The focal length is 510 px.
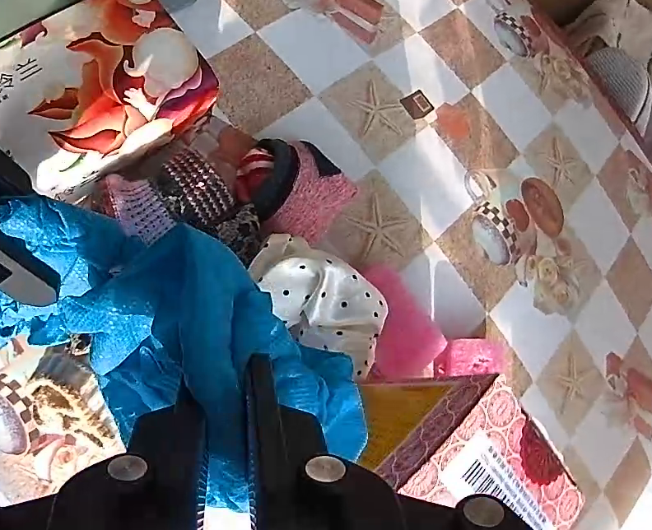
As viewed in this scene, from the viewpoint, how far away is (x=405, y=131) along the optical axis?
0.363 meters

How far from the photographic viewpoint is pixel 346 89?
13.98 inches

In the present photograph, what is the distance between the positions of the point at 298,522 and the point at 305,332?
0.159 meters

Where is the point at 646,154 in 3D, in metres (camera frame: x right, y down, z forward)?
(0.355, -0.111, 0.466)

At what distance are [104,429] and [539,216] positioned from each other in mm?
348

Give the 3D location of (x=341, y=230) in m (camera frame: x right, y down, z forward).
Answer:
(0.010, -0.022, 0.330)

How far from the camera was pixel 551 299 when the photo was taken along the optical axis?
0.377m

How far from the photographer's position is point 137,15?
24.5cm

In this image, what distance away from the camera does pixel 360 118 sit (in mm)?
353

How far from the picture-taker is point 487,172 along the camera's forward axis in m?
0.381

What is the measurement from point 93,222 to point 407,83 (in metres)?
0.295

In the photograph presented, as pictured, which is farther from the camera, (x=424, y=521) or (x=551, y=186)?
(x=551, y=186)

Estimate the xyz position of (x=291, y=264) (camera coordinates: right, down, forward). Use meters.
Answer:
(-0.016, 0.000, 0.229)

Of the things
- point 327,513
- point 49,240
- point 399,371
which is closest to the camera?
point 327,513

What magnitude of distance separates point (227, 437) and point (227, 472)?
0.033 ft

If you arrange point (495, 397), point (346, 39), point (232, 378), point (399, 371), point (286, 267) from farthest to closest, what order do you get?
point (346, 39) > point (399, 371) > point (286, 267) > point (495, 397) > point (232, 378)

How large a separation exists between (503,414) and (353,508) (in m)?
0.112

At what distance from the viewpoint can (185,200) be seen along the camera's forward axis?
0.252 meters

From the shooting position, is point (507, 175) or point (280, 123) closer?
point (280, 123)

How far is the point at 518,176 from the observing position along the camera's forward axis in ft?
1.284

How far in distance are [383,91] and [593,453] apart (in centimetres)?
33.8

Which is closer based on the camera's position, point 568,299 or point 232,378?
point 232,378

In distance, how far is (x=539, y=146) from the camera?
40.7cm
